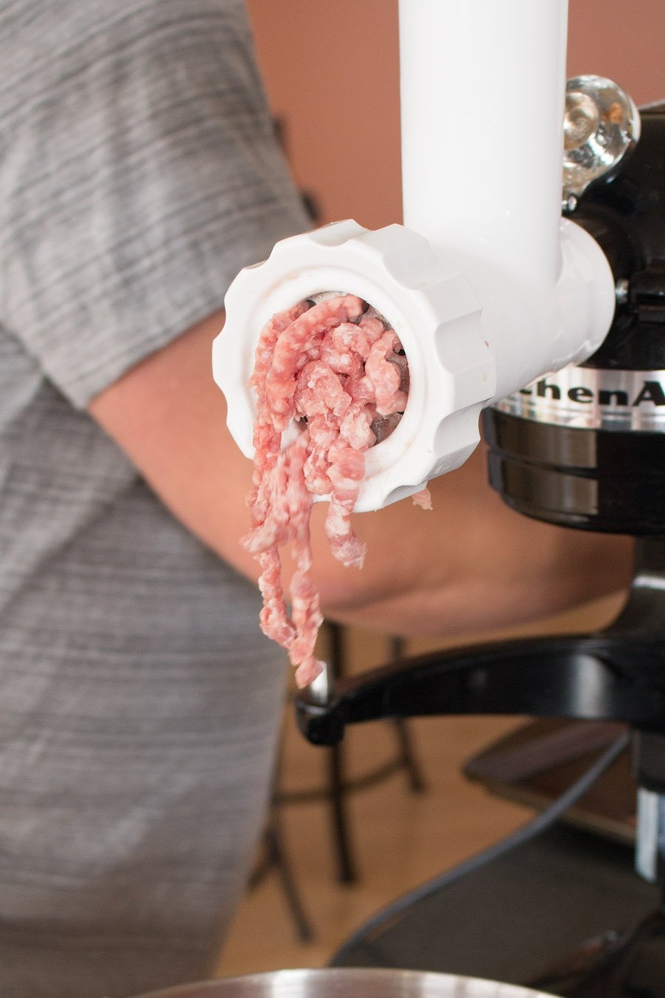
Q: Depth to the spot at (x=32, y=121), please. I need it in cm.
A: The spot at (x=32, y=121) sits about 69.0 centimeters away.
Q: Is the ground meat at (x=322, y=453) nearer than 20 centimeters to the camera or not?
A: Nope
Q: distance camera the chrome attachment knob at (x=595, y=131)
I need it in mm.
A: 485 millimeters or so.
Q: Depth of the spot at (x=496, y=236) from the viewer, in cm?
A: Maybe 43.8 centimeters.
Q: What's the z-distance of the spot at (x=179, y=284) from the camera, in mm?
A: About 692 millimeters from the camera.
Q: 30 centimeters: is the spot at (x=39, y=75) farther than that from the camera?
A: Yep
